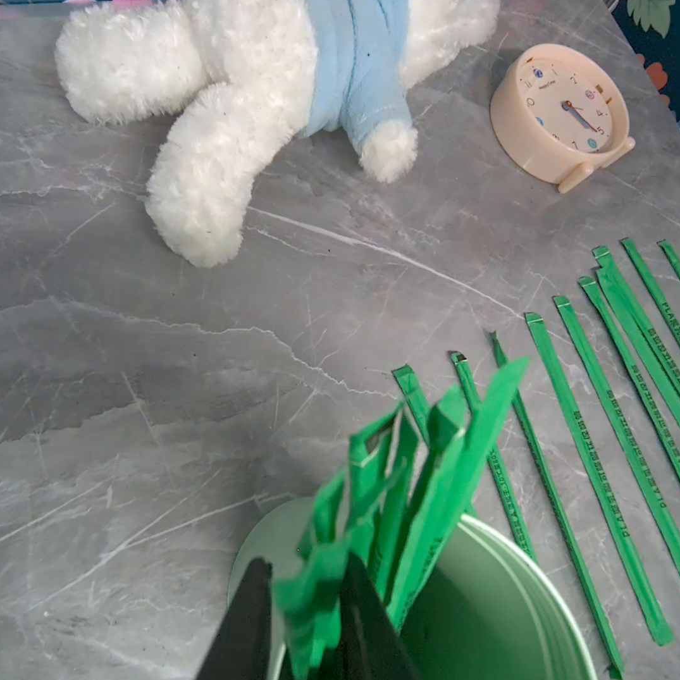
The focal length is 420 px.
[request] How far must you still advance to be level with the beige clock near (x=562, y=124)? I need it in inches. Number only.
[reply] 14.6
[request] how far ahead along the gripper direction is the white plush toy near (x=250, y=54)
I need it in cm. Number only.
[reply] 24.0
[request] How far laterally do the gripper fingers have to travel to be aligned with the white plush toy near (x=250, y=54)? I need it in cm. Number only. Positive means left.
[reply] 3.7
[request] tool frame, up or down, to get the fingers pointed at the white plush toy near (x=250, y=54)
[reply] up
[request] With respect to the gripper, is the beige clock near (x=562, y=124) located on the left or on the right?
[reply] right
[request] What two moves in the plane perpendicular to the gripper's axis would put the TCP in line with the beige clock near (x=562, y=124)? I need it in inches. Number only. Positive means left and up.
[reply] [-9.1, 2.9]
